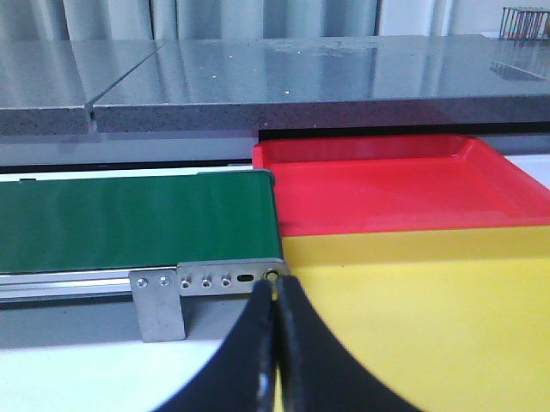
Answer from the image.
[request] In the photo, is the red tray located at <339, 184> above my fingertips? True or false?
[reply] True.
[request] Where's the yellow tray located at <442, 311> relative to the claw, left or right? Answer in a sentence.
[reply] The lateral correction needed for the yellow tray located at <442, 311> is to the right.
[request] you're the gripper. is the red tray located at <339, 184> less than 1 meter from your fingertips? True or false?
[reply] True
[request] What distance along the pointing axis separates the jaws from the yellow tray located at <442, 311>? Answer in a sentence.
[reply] The gripper's remaining advance to be level with the yellow tray located at <442, 311> is 19.8 centimeters.
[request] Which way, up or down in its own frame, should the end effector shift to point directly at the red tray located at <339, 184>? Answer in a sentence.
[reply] For pointing at the red tray located at <339, 184>, the required vertical shift in the tool frame is down.
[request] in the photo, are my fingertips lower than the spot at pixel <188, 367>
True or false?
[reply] False.
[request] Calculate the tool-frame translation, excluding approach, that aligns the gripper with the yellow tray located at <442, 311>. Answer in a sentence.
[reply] The sideways and vertical offset from the gripper's axis to the yellow tray located at <442, 311> is 13.5 centimeters to the right and 14.1 centimeters down.
